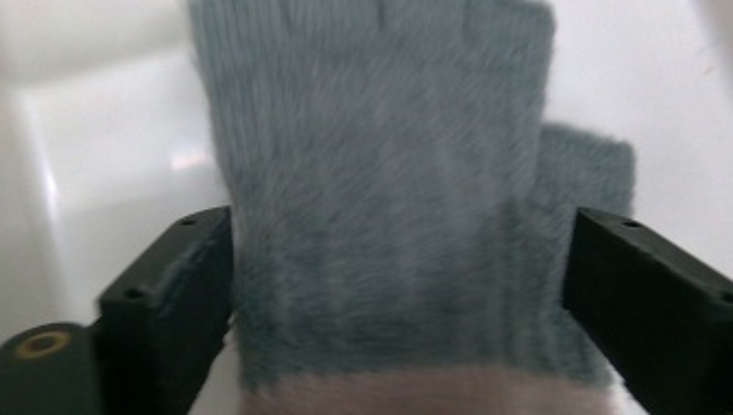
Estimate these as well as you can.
<question>Find the grey fingerless glove. Give the pixel, then the depth in centimetres. Answer "not visible" if you can't see it.</question>
<answer>389,188, 11 cm</answer>
<question>How far does the surface at 605,164 lie from the point of view of this shot? A rough figure will do.</question>
<answer>Roughly 13 cm.</answer>
<question>Depth estimate for the surface at 437,280, please. A rough figure will do.</question>
<answer>10 cm, roughly.</answer>
